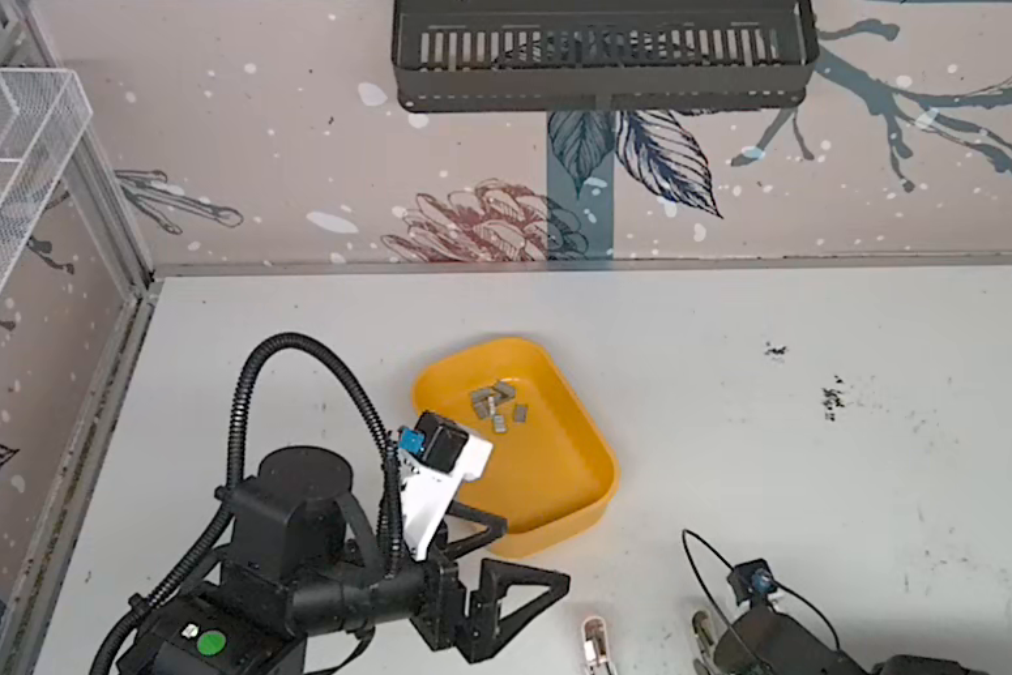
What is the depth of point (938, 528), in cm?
99.1
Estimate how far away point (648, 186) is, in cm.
120.3
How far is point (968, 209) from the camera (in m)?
1.224
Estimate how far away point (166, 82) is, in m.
1.075
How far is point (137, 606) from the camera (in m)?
0.565
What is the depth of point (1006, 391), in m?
1.112
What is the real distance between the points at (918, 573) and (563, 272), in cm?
57.9
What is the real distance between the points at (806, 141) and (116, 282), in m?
0.905
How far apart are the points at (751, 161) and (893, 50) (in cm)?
20.5
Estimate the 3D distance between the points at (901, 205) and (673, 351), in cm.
36.5
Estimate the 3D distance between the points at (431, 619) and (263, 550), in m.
0.133
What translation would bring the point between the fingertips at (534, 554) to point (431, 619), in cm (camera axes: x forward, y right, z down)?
-7.7, -6.8, 2.7
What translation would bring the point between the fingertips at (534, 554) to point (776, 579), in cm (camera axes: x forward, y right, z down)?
7.5, 19.8, 3.7
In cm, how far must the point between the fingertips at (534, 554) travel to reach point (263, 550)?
22.3
